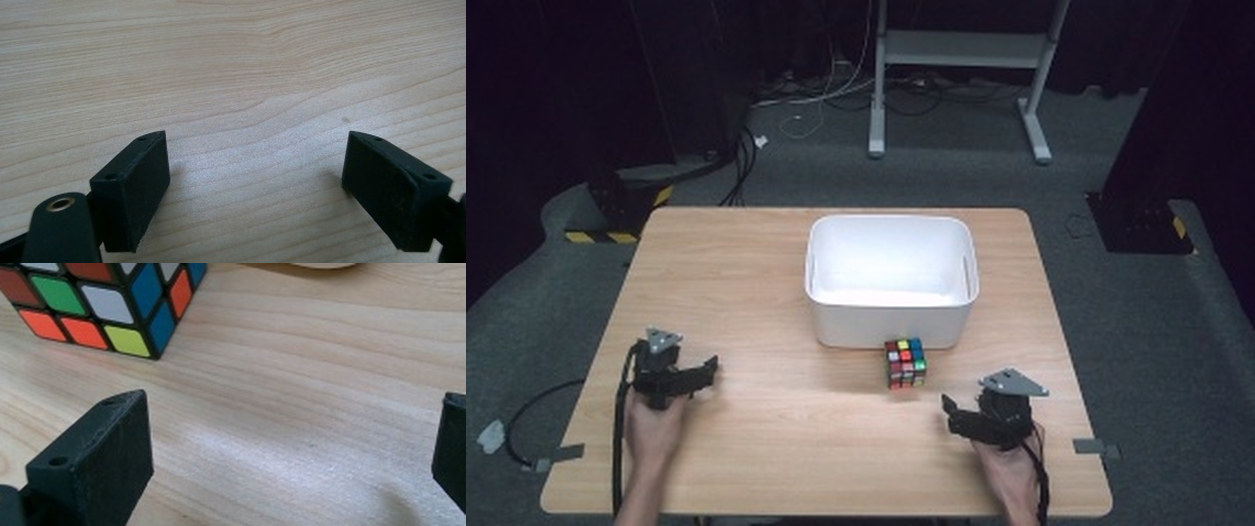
How much is the distance from the cube at pixel (80, 265) to the surface at (411, 365) in centimeters?
11.7 cm
Compare the surface at (371, 372) with the cube at pixel (80, 265): which one is closer to the camera?
the cube at pixel (80, 265)
how far is the surface at (371, 372) from the surface at (341, 302) in real life
I need it in centimeters.
3.8 cm
Please report the distance between the lens and the surface at (418, 315). I need it in centimeters.
14.9 cm
how far between the surface at (399, 514) and the surface at (368, 381)
I need it in centimeters.
4.8 cm
For the surface at (368, 381) and the surface at (399, 514), whose distance to the camera is larger?
the surface at (368, 381)
